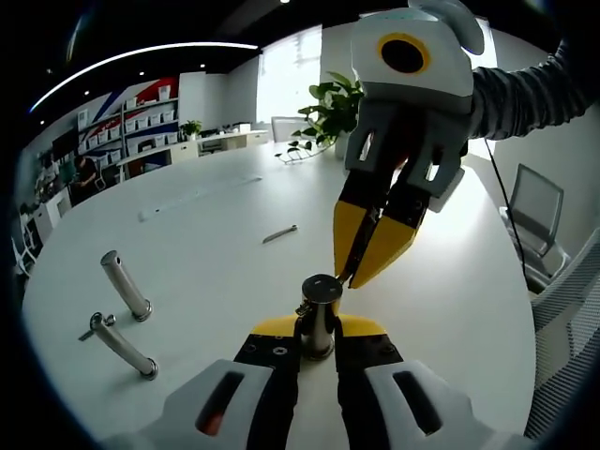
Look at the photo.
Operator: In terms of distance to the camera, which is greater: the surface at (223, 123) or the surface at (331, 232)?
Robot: surface at (223, 123)
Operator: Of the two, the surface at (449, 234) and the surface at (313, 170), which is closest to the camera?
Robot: surface at (449, 234)
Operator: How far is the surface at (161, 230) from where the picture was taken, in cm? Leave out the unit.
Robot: 24.3
